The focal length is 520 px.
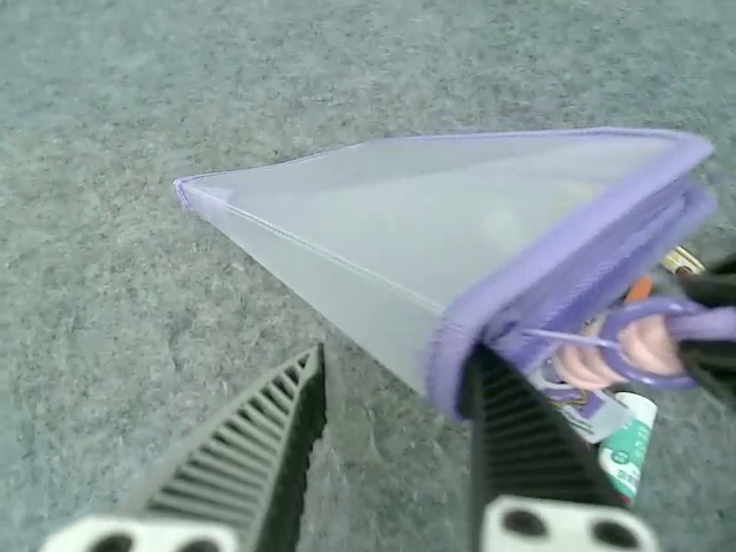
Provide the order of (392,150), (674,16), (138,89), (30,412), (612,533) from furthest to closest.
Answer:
(674,16) → (138,89) → (392,150) → (30,412) → (612,533)

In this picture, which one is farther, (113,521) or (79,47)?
(79,47)

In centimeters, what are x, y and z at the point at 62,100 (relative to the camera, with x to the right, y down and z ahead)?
(-19.6, -11.3, 33.7)

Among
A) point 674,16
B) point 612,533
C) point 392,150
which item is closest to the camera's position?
point 612,533

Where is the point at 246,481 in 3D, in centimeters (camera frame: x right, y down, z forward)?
(-1.9, 3.3, 8.3)

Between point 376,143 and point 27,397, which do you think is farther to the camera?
point 376,143

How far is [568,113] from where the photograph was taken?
36.1 cm

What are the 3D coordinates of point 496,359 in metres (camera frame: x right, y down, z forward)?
(0.029, 0.019, 0.117)

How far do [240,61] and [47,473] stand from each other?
0.908ft

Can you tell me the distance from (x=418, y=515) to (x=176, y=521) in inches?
7.41

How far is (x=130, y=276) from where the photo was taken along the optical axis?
284 millimetres

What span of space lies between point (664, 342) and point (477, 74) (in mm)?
314

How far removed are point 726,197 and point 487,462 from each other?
13.29 inches

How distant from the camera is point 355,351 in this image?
273mm

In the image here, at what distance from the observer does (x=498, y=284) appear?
0.125 meters

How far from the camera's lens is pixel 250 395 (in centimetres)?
10.3

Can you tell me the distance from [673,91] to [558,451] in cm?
38.3

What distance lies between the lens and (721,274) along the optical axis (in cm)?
9.9

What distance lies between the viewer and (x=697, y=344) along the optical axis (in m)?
0.096

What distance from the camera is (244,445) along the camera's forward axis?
90 millimetres

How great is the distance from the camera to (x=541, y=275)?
12.5 centimetres

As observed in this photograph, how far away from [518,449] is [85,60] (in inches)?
15.13

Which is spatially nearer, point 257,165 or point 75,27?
point 257,165
